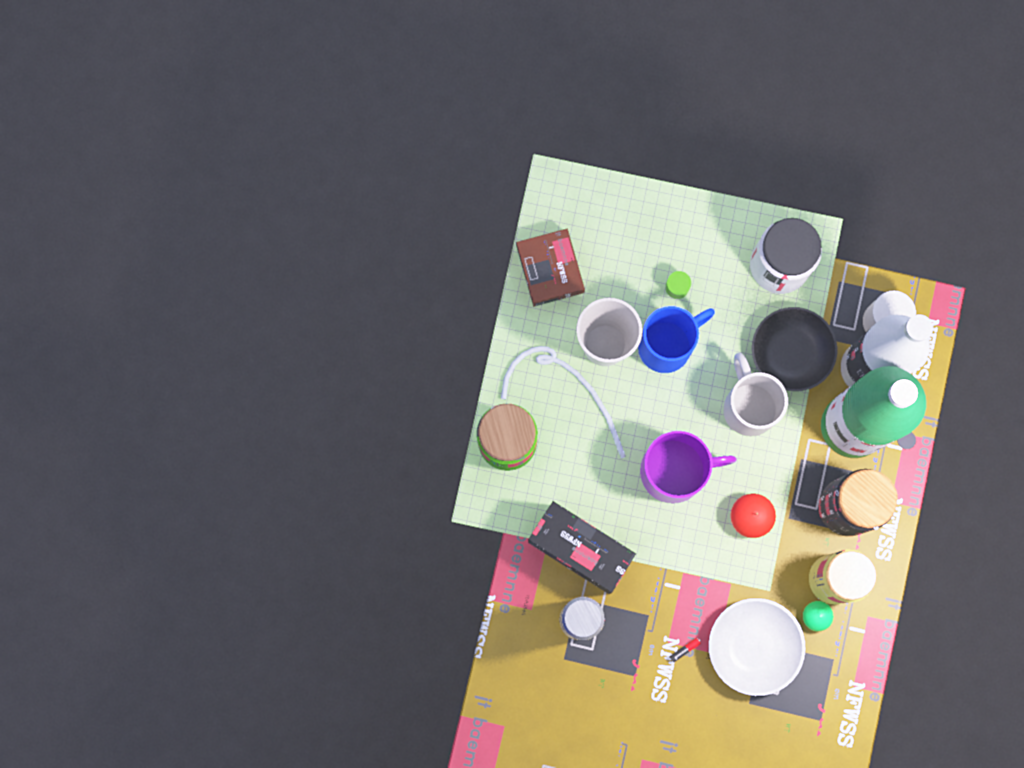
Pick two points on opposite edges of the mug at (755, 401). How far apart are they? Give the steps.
True size ≈ 8.6 cm
Edges: (748, 436), (762, 373)
Size in pixels = √((762 - 748)² + (436 - 373)²) = 65 px
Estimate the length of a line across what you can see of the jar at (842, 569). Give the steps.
True size ≈ 6.6 cm
Edges: (842, 550), (842, 603)
Size in pixels = 603 - 550 = 53 px
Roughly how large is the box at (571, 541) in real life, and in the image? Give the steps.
True size ≈ 12.7 cm
Edges: (539, 521), (623, 574)
Size in pixels = √((623 - 539)² + (574 - 521)²) = 99 px
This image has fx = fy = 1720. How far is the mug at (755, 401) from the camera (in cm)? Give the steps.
Distance from the camera = focal length × true size / size in pixels = 1720 × 8.6 / 65 = 227.6 cm
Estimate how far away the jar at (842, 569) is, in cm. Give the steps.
Distance from the camera = focal length × true size / size in pixels = 1720 × 6.6 / 53 = 214.2 cm
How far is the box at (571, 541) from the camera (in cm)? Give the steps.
Distance from the camera = focal length × true size / size in pixels = 1720 × 12.7 / 99 = 220.6 cm
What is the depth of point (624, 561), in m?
2.21
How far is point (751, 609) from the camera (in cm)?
226.3
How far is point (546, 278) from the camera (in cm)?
231.6
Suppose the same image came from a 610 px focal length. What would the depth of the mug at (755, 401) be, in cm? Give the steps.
Distance from the camera = focal length × true size / size in pixels = 610 × 8.6 / 65 = 80.7 cm
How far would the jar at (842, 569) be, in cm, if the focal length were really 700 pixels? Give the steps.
Distance from the camera = focal length × true size / size in pixels = 700 × 6.6 / 53 = 87.2 cm
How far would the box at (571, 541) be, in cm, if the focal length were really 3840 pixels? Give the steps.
Distance from the camera = focal length × true size / size in pixels = 3840 × 12.7 / 99 = 492.6 cm
